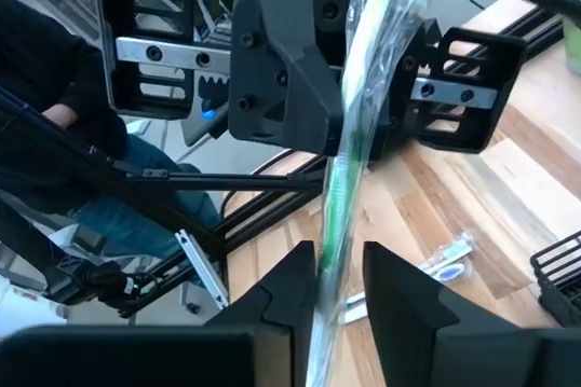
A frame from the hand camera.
gripper-frame in-plane fingertip move to the plastic-wrapped toothbrush located at 390,21: Right: 1.1 centimeters, up: 6.6 centimeters
